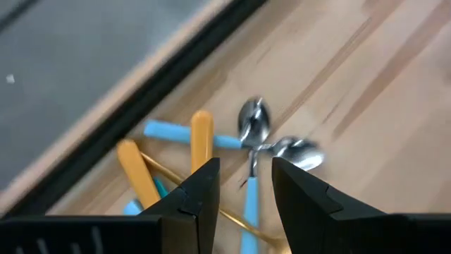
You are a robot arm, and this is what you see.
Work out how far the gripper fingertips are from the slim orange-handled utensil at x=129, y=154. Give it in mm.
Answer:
Roughly 129 mm.
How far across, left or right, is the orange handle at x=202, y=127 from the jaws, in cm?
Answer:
Left: 3.1 cm.
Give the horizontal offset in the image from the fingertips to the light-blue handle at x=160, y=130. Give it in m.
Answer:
Left: 0.069 m.
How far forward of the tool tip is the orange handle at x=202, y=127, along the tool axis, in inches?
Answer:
Roughly 3.3 in.
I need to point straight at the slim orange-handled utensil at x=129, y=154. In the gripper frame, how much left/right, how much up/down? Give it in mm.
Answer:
Left: 95 mm, then down: 33 mm.
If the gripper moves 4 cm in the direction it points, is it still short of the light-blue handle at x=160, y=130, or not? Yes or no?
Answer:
Yes.
